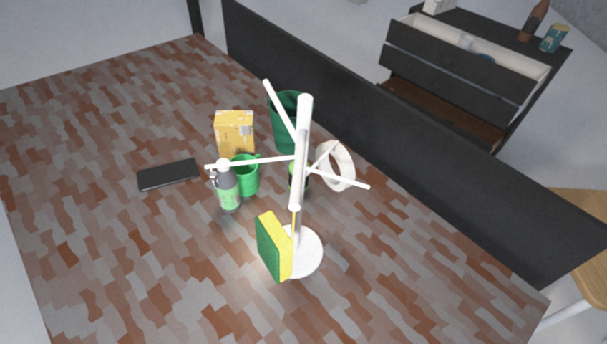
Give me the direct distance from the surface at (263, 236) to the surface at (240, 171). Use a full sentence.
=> Going straight from the surface at (263, 236) to the surface at (240, 171) covers 46.1 cm.
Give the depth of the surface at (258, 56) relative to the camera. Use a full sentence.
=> The distance from the camera to the surface at (258, 56) is 142.4 cm.
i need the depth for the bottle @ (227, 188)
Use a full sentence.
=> The estimated depth of the bottle @ (227, 188) from the camera is 74.7 cm.
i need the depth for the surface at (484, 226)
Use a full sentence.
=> The surface at (484, 226) lies at roughly 93.0 cm from the camera.
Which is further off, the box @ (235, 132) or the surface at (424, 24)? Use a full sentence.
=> Comparing how far the box @ (235, 132) and the surface at (424, 24) are from the camera, the farther is the surface at (424, 24).
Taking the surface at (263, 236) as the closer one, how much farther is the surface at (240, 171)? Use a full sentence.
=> The extra depth of the surface at (240, 171) over the surface at (263, 236) is 43.6 cm.
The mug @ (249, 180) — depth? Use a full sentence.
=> The distance from the camera to the mug @ (249, 180) is 81.4 cm.
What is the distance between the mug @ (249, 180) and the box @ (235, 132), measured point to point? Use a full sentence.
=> The distance of the mug @ (249, 180) from the box @ (235, 132) is about 12.5 cm.
